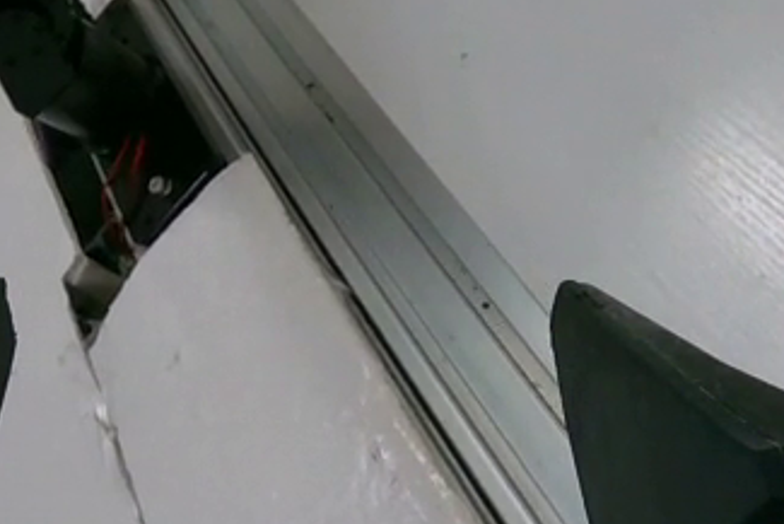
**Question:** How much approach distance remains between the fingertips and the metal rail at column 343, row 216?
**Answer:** approx. 19.9 cm

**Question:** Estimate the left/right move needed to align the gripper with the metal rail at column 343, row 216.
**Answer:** right: 1.8 cm

